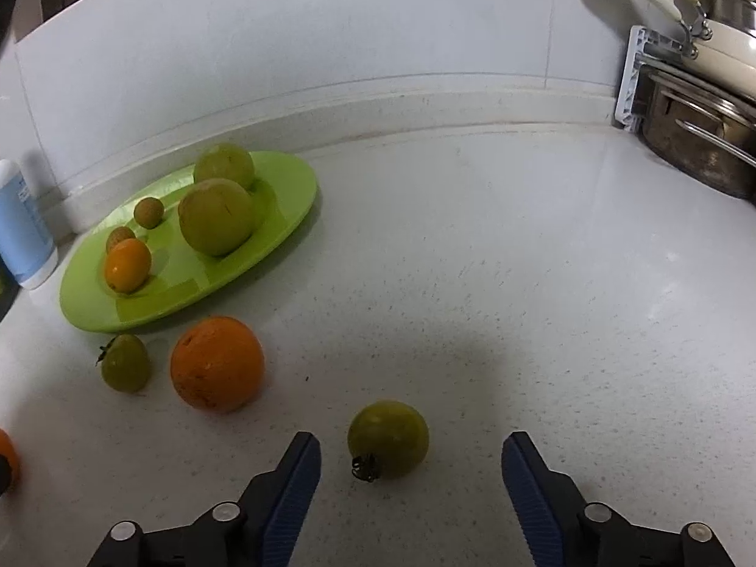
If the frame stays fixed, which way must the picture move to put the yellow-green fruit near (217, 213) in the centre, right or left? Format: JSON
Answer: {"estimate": "right"}
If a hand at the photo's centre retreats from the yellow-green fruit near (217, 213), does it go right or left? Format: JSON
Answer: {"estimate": "right"}
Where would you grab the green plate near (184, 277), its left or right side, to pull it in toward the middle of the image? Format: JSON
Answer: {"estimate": "right"}
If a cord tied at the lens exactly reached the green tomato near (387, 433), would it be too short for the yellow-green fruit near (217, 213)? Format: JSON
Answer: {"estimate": "yes"}
